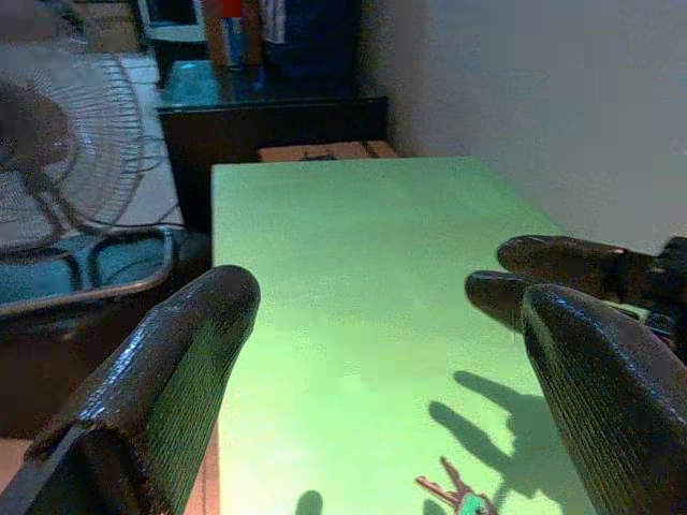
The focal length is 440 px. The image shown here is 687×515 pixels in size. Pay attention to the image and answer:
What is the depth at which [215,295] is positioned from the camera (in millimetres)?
86

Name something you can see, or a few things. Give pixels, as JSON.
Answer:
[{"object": "teal tag", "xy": [469, 506]}]

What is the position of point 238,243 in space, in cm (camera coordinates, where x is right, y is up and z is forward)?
(-12.6, 1.7, 50.2)

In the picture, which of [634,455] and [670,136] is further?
[670,136]

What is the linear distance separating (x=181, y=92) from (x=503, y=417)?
2.993 ft

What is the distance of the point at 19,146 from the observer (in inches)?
26.60

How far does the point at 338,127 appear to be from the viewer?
1005 mm

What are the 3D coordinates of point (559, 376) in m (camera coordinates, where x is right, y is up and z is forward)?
(0.041, -0.023, 0.084)

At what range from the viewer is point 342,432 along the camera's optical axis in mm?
324

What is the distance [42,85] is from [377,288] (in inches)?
24.01

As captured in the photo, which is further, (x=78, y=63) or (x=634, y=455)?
(x=78, y=63)

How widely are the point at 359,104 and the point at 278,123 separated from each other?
0.189 meters

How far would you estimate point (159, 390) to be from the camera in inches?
2.46

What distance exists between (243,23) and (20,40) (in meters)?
0.600

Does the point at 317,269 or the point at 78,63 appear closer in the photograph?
the point at 317,269

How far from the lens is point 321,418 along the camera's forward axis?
0.332m

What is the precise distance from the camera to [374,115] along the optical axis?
101.8 centimetres

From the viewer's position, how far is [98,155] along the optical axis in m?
0.723
